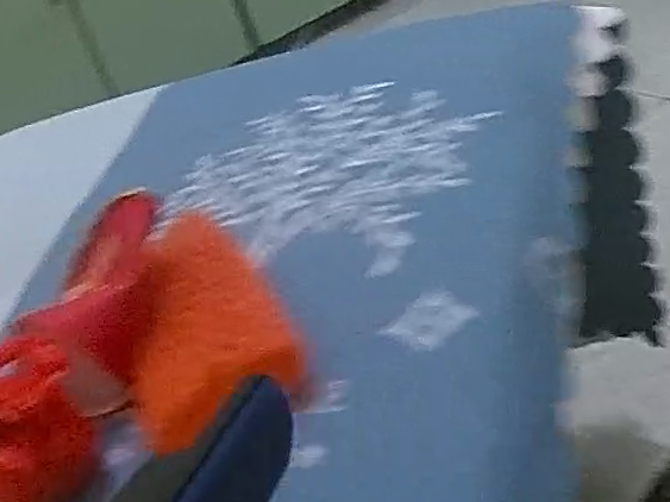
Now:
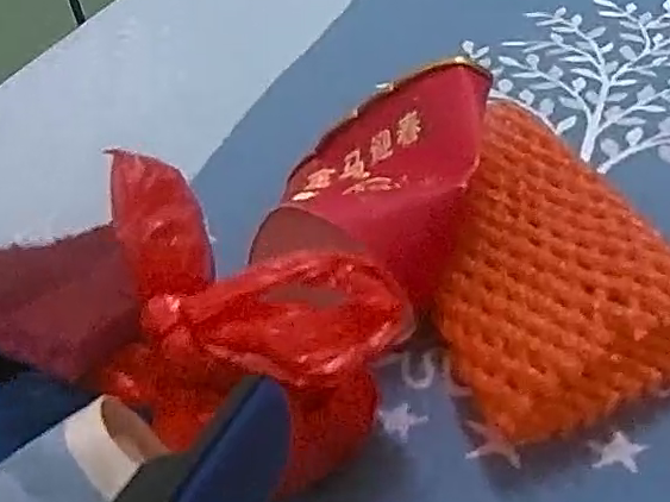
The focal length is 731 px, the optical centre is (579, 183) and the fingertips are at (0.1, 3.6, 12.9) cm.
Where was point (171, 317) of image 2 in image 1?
out of view
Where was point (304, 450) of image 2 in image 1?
[45, 477]
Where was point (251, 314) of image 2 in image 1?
out of view
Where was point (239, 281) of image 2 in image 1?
out of view
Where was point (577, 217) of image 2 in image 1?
[221, 293]
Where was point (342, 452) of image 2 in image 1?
[79, 480]
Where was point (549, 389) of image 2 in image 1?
[179, 420]
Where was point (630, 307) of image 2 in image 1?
[233, 355]
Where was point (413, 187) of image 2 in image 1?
[97, 292]
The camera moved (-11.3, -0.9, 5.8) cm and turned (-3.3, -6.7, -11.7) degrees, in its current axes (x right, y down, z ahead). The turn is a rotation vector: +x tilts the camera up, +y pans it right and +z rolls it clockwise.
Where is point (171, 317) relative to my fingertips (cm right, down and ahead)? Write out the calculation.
In image 1: out of view, so can't triangulate
Estimated depth: about 14.5 cm
Right of the camera: about -9.2 cm
Down from the camera: about 3.0 cm
From the fingertips = (right, down, depth) - fingertips = (-9.2, 3.0, 14.5) - (0.1, 3.6, 12.9) = (-9.3, -0.6, 1.6) cm
Between the fingers? no
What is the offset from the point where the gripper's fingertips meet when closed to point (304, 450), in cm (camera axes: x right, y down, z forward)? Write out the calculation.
In image 1: (45, 477)
Lens distortion: too large to triangulate
Estimated depth: about 15.5 cm
Right of the camera: about -6.5 cm
Down from the camera: about 6.3 cm
From the fingertips = (right, down, depth) - fingertips = (-6.5, 6.3, 15.5) - (0.1, 3.6, 12.9) = (-6.6, 2.7, 2.6) cm
Between the fingers? no
